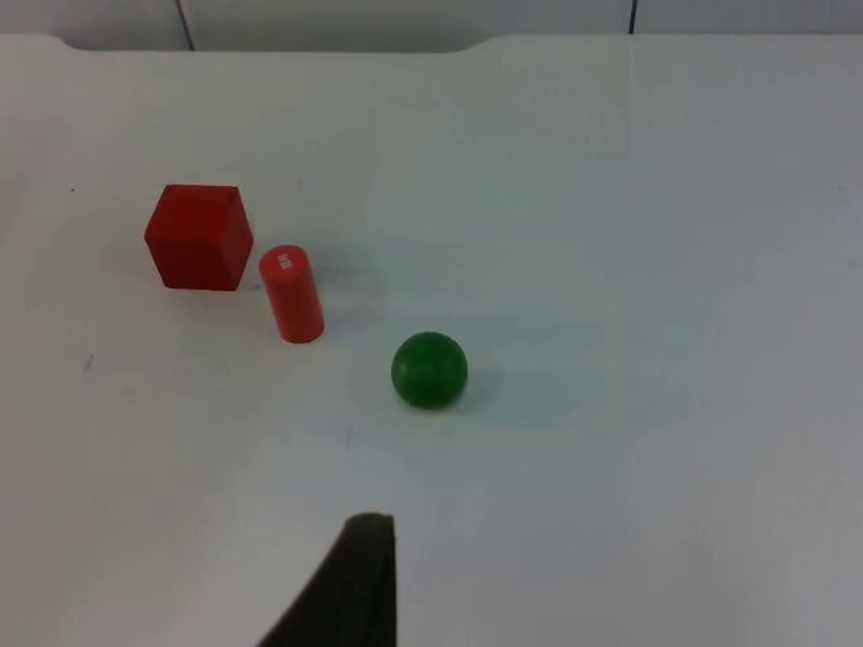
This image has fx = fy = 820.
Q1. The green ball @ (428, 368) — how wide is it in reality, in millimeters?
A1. 43 mm.

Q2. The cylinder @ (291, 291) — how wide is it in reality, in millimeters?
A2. 28 mm.

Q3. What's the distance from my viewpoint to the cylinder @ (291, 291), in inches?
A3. 18.8 in.

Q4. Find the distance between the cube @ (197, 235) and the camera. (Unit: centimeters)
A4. 50.8 cm.

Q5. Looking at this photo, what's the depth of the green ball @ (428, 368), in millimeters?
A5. 454 mm.

